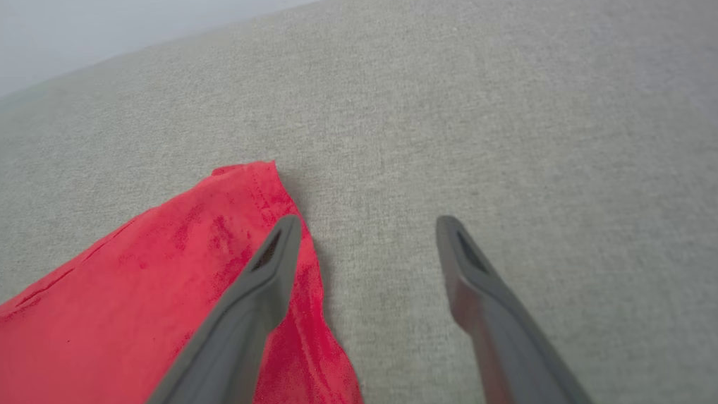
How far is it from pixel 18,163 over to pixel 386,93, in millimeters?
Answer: Approximately 331 mm.
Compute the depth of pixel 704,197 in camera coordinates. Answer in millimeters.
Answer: Approximately 146 mm.
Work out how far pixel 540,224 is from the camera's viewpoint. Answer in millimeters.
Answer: Approximately 156 mm.
